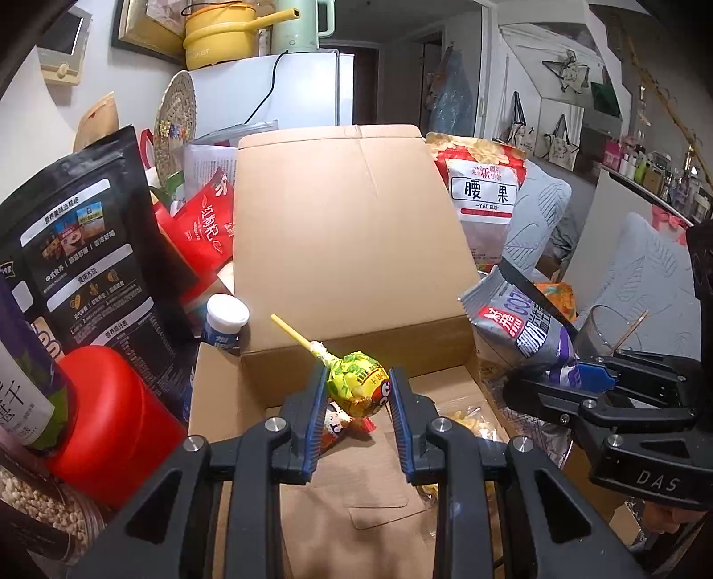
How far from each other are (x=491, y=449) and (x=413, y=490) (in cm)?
17.3

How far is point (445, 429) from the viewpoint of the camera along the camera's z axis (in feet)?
0.25

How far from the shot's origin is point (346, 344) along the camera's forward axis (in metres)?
0.22

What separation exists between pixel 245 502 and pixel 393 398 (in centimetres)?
6.8

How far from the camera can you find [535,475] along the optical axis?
0.171 ft

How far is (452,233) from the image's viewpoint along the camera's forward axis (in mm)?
264

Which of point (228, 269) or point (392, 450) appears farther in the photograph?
point (228, 269)

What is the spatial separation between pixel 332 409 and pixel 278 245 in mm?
150

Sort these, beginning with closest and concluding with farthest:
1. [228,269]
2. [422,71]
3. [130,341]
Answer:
[130,341]
[228,269]
[422,71]

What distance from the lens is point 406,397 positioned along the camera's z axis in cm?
9.5

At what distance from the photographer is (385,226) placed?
0.828ft

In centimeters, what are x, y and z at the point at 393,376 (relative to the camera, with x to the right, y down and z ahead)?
(1.6, 3.1, 11.2)

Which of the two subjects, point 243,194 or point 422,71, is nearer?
point 243,194

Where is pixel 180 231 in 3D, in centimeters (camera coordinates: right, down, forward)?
(-14.4, -5.8, 18.7)

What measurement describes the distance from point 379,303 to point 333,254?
58mm

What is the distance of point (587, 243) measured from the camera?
1.22 meters

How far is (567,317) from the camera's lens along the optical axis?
111.6 cm

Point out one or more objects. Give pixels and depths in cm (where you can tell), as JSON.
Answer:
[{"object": "lollipop", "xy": [359, 388], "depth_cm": 10.3}, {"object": "open cardboard box", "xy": [352, 232], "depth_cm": 24.5}, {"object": "red packet", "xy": [210, 223], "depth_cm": 30.8}, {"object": "red wrapped snack", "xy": [339, 428], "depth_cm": 21.4}, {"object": "small white-capped bottle", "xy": [227, 321], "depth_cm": 18.0}, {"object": "red canister", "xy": [107, 414]}]
